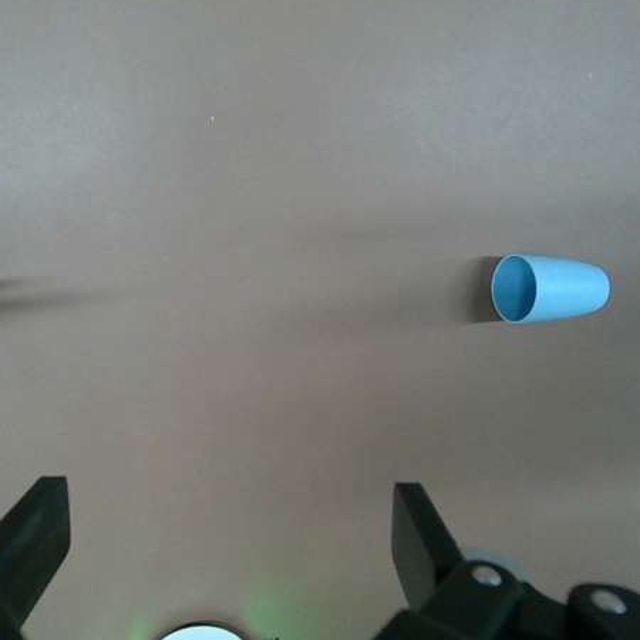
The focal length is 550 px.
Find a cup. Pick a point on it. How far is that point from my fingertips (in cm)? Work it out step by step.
Where the fingertips would meet: at (231, 513), depth ≈ 16.4 cm
Cup: at (535, 288), depth ≈ 60.7 cm
Forward = object depth - fingertip depth = 60.7 - 16.4 = 44.3 cm
Right of the fingertips ≈ 30.8 cm
Down from the fingertips ≈ -8.1 cm
Straight-line distance = √(forward² + right² + down²) = √(44.3² + 30.8² + (-8.1)²) = 54.6 cm
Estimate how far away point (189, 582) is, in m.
0.69
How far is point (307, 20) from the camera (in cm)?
56.7
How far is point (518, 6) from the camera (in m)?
0.59
